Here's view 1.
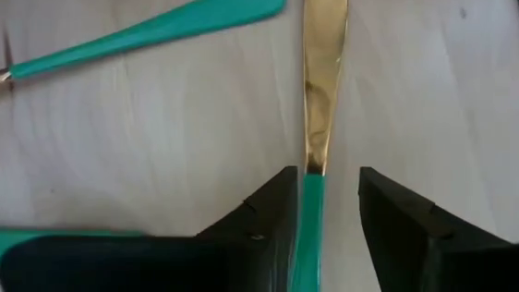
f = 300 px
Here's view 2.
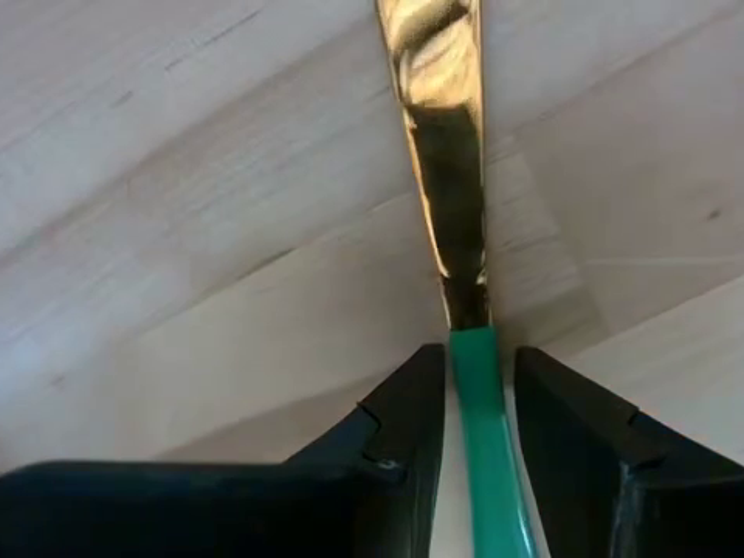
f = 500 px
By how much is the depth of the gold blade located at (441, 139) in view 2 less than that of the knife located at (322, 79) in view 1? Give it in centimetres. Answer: 3.6 cm
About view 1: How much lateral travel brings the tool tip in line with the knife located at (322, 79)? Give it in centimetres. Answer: 0.3 cm right
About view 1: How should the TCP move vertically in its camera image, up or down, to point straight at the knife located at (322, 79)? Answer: up
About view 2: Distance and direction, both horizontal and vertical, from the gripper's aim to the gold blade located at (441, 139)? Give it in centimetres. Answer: 0.6 cm left; 4.9 cm up
